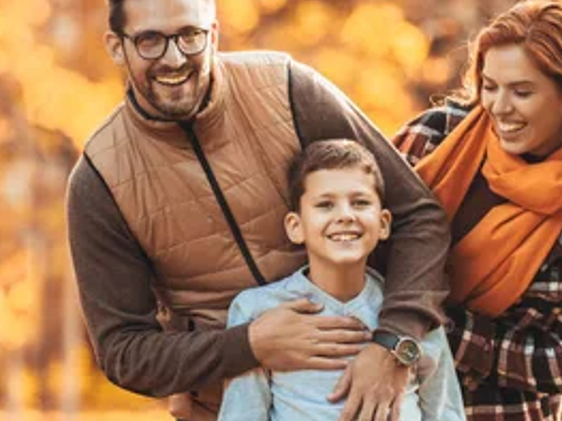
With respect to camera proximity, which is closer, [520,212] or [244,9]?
[520,212]

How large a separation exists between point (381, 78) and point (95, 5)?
1844 millimetres

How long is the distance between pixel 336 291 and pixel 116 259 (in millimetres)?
446

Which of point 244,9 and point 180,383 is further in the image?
point 244,9

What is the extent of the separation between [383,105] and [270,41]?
2.56ft

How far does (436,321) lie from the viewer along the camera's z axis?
23.1 ft

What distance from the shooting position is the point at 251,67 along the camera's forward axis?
730 cm

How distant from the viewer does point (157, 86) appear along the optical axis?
6.92m

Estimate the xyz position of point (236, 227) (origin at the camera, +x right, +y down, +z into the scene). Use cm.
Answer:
(-9, 3, 720)

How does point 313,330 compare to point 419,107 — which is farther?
point 419,107

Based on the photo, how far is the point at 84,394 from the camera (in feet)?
116

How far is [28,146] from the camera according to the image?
24943 millimetres

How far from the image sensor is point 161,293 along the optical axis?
7.56 m

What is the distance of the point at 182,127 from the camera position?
23.3ft

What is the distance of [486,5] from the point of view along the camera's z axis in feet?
65.5

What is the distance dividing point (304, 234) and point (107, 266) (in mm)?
421

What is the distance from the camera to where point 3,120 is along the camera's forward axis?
26.0 m

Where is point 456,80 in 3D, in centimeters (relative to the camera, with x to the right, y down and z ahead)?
(100, -75, 2076)

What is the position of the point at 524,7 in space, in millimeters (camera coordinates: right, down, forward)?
(499, -416, 7429)

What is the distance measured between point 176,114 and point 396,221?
56 cm

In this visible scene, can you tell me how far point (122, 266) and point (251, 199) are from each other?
0.95 ft
